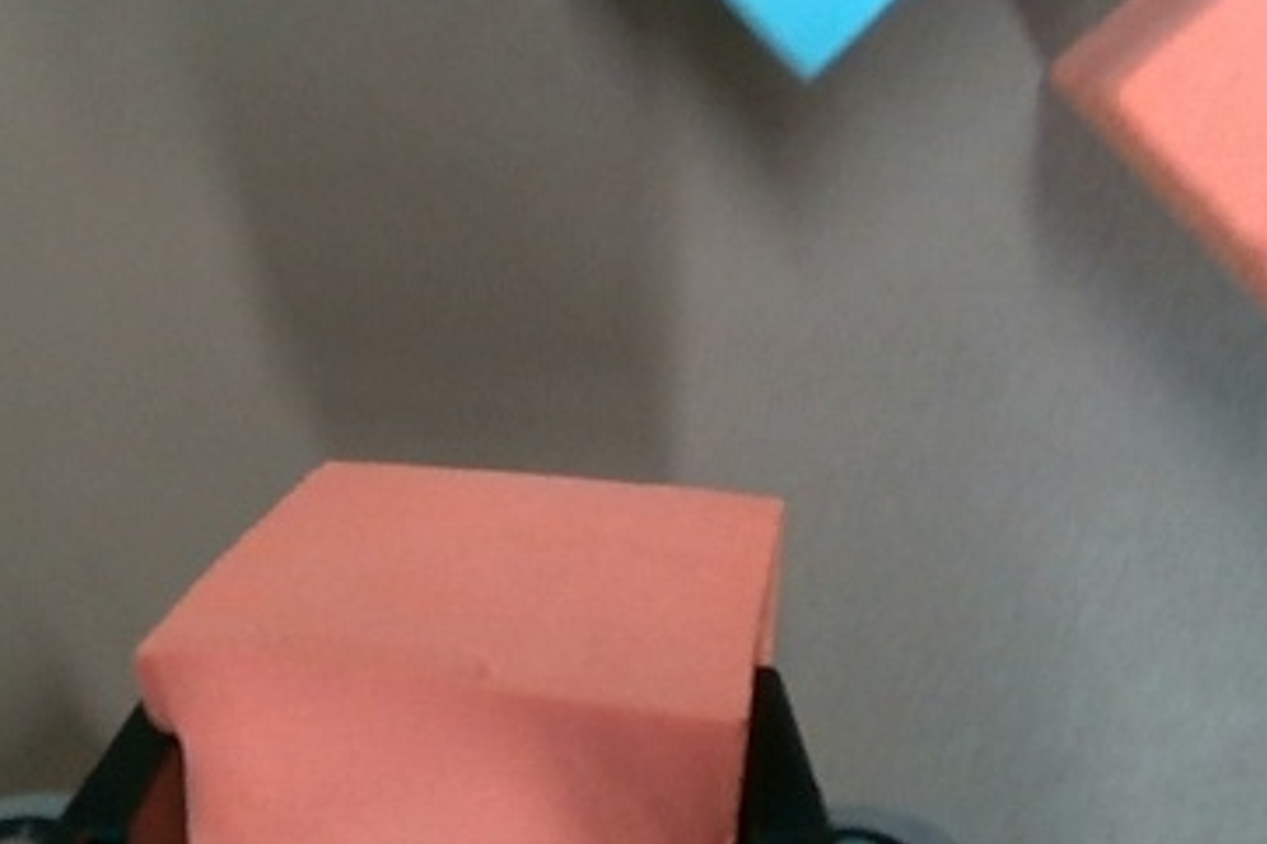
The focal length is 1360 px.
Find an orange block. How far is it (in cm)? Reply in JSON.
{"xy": [449, 691], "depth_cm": 12.4}
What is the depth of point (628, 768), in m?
0.122
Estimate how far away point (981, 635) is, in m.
0.244
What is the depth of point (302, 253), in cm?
25.7
